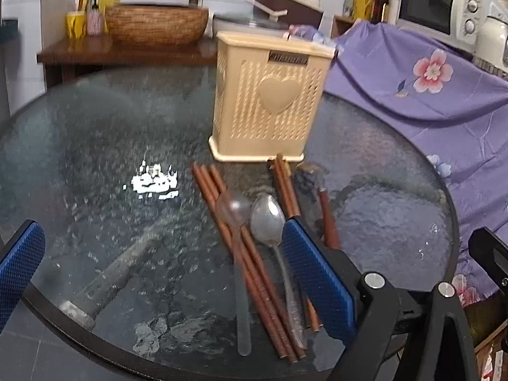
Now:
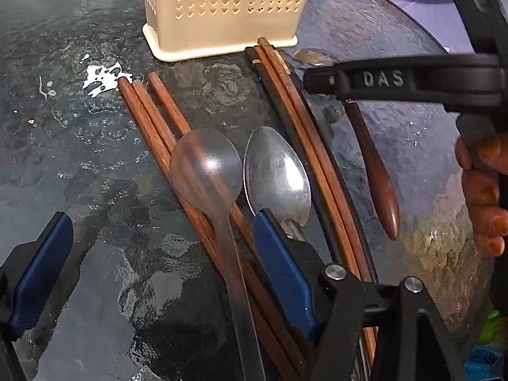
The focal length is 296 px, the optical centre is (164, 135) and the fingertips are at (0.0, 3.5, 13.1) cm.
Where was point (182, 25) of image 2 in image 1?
[233, 141]
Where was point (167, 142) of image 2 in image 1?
[215, 196]
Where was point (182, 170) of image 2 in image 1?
[220, 207]
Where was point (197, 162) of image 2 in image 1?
[228, 205]
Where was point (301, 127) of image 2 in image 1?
[289, 203]
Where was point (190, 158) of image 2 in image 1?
[225, 203]
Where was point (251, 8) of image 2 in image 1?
[273, 135]
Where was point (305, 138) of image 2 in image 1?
[290, 208]
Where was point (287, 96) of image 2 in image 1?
[285, 188]
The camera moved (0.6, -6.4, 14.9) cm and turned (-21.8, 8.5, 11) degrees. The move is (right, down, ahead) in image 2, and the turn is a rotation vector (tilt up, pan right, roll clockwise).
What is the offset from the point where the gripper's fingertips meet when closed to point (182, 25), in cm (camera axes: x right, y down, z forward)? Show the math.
In image 1: (233, 141)
Lens distortion: too large to triangulate
Estimated depth ≈ 20.3 cm
Right of the camera ≈ 1.3 cm
Down from the camera ≈ -7.9 cm
Offset = (right, down, depth) − fingertips = (1.3, -7.9, 20.3) − (0.0, 3.5, 13.1) = (1.3, -11.4, 7.2) cm
Between the fingers? no
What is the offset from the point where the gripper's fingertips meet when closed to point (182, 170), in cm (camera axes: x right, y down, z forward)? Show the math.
In image 1: (220, 207)
Lens distortion: small
With the camera's turn undone = (220, 207) rotated by (21.8, -8.5, -11) degrees = (176, 85)
Disparity in y = 85 − 170 = -85 px
Pixels from centre = 85 − 135 = -50 px
Depth = (focal length × move down − pixels from centre × move ahead) / disparity = (296 × (-6.4) − (-50) × 14.9) / (-85) = (-1894.4 − (-745)) / (-85) = -1149.4 / (-85) = 13.5 cm
Right of the camera = (x − centre x) × depth / focal length = (182 − 164) × 13.5 / 296 = 0.8 cm
Down from the camera = (y − centre y) × depth / focal length = (170 − 135) × 13.5 / 296 = 1.6 cm
Offset = (right, down, depth) − fingertips = (0.8, 1.6, 13.5) − (0.0, 3.5, 13.1) = (0.8, -1.9, 0.4) cm
Between the fingers? maybe
